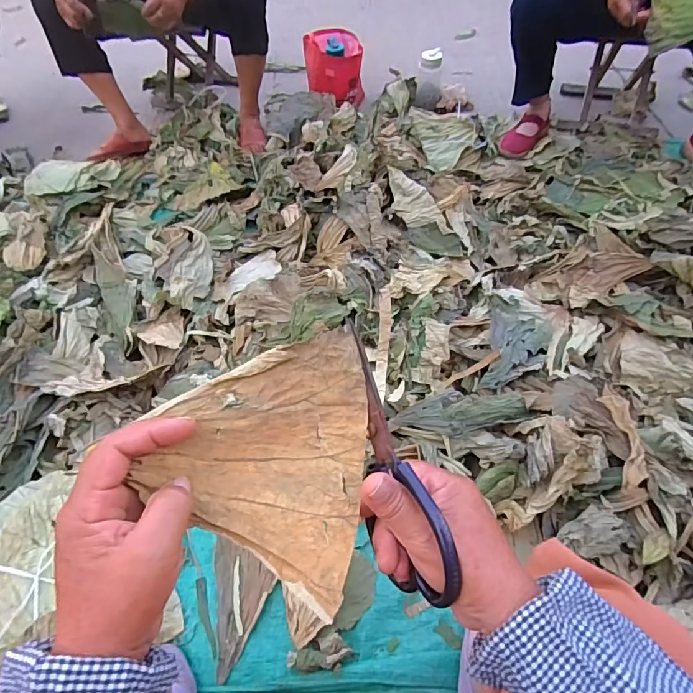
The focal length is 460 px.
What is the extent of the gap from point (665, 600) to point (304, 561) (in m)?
0.734

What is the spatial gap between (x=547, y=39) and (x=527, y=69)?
3.36 inches

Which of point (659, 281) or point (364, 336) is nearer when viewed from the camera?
point (364, 336)

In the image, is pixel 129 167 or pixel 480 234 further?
pixel 129 167

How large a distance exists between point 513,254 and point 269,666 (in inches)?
39.78

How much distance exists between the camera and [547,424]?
775 millimetres

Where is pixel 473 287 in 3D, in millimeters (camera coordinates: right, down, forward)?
(290, -135, 1058)

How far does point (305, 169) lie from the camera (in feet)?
4.066

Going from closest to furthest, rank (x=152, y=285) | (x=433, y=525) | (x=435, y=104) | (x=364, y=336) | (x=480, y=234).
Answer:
(x=433, y=525), (x=364, y=336), (x=152, y=285), (x=480, y=234), (x=435, y=104)

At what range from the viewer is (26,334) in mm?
1032

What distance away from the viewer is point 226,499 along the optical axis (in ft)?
1.011

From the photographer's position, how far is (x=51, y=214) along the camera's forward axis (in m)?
1.338

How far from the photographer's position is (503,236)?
1.191 m

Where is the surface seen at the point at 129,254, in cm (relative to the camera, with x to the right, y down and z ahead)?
(-56.6, -24.0, 121.2)

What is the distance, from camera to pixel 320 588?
278 mm

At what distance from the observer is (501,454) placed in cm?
77.2

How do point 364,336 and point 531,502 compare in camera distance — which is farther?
point 364,336

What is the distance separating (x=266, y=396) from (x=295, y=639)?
602 mm

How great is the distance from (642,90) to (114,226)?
1824 millimetres

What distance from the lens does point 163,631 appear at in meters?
0.769

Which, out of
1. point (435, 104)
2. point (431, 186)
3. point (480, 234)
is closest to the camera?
point (480, 234)

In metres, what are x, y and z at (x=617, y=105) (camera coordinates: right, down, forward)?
(0.993, -0.883, 1.700)

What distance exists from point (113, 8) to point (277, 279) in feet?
2.715
